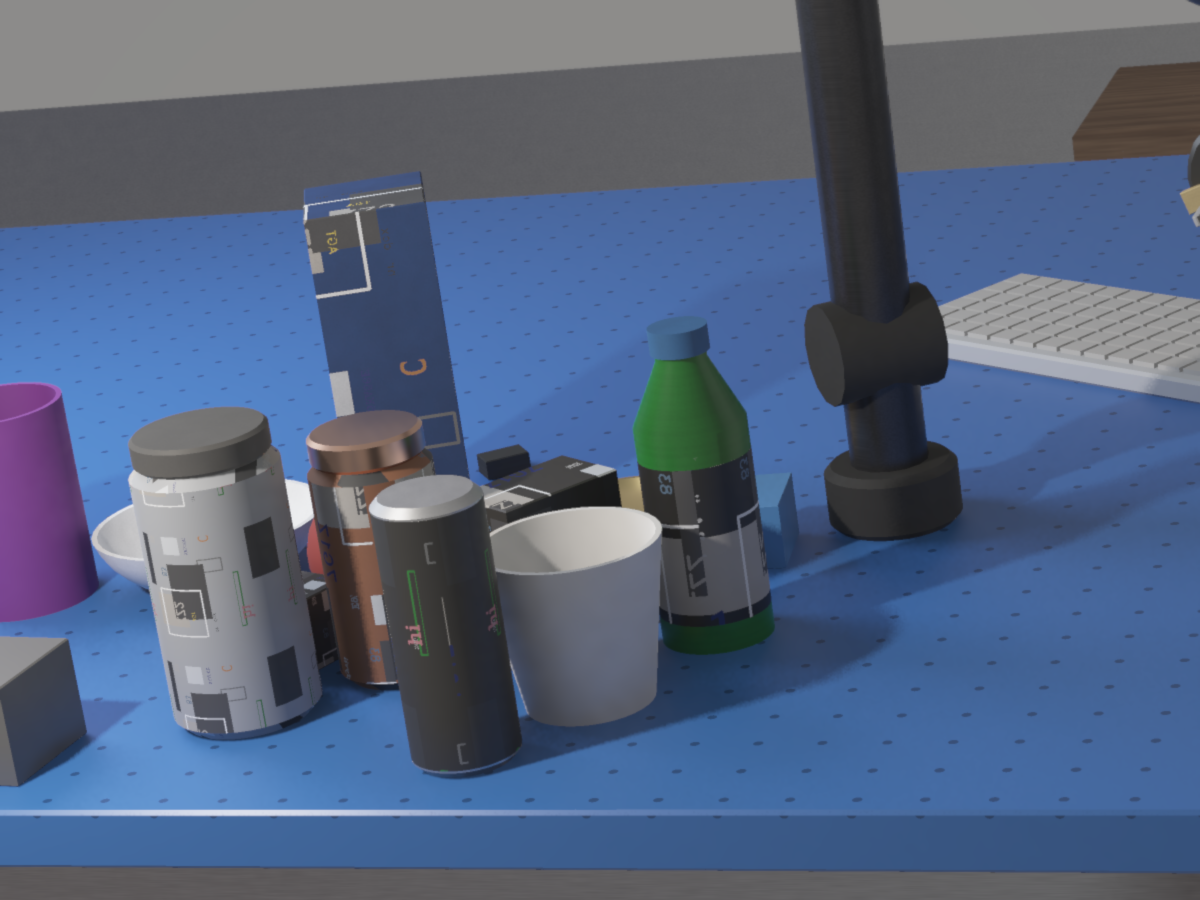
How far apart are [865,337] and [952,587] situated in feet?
0.47

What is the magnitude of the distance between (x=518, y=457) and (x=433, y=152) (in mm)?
4012

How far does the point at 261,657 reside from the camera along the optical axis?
1.66 metres

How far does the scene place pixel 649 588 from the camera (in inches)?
63.67

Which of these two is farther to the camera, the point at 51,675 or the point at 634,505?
the point at 634,505

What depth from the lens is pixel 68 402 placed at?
2290 millimetres

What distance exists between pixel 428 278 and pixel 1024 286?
1.585 feet

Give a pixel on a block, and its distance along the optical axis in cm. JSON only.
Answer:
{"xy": [503, 461], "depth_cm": 200.3}

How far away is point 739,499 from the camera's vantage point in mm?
1674

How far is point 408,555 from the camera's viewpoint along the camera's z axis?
5.092 ft

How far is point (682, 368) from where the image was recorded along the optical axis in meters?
1.66

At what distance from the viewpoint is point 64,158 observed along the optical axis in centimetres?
636.6

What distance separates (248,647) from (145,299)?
0.91 metres

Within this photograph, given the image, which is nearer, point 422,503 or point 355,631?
point 422,503

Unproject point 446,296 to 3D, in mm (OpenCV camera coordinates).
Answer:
(-109, -109, 2415)

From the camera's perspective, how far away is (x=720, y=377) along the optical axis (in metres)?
1.67

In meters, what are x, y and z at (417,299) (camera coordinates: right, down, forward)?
(-0.100, -0.082, 1.859)

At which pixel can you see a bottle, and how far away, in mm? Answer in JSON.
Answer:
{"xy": [701, 497], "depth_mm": 1666}

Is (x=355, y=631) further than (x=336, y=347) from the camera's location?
No
